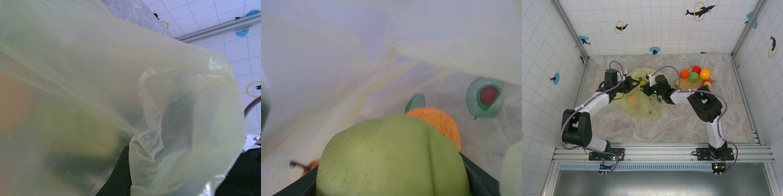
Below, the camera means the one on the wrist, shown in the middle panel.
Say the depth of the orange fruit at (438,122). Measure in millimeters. Roughly 159 millimeters from the viewpoint.
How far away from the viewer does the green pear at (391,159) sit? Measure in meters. Maybe 0.066 meters.
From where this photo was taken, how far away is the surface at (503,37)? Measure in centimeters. The depth is 24.4 centimeters.
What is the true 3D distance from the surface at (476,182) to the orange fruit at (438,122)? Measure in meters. It comes to 0.100 meters.
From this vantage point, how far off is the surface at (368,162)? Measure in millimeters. It's roughly 65 millimeters from the lens.
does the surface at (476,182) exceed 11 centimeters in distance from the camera nope
